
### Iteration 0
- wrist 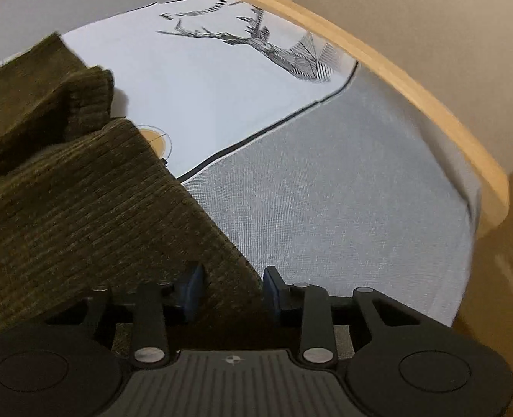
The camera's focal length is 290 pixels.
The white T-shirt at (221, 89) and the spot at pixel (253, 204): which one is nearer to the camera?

spot at pixel (253, 204)

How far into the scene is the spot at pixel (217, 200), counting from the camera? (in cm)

19.9


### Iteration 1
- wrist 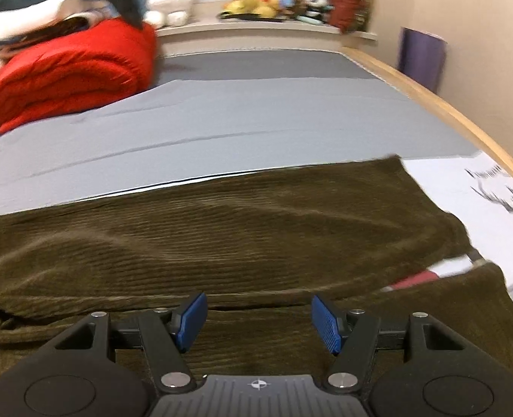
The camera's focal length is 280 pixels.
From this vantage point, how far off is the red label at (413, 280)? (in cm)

30.5

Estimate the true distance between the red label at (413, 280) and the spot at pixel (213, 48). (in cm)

124.4

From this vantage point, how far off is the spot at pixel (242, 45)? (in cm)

115.8


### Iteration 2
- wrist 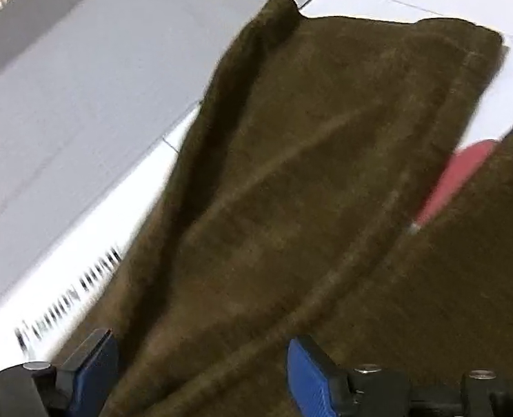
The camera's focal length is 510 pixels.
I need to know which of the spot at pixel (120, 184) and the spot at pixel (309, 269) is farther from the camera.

spot at pixel (120, 184)

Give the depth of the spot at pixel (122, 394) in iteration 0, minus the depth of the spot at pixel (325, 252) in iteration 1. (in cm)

-29.0

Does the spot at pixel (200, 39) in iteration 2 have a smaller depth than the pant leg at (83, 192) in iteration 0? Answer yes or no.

No

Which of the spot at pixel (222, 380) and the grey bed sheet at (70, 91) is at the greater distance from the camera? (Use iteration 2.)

grey bed sheet at (70, 91)

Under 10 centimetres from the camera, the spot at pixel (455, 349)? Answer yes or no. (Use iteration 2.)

No

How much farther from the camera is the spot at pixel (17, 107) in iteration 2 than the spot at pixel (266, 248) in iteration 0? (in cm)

49.5

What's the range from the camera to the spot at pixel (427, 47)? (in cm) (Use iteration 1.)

92.3

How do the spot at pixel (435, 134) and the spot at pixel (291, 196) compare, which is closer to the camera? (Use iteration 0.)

spot at pixel (291, 196)

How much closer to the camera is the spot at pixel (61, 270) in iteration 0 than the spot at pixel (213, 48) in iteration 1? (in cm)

102.8

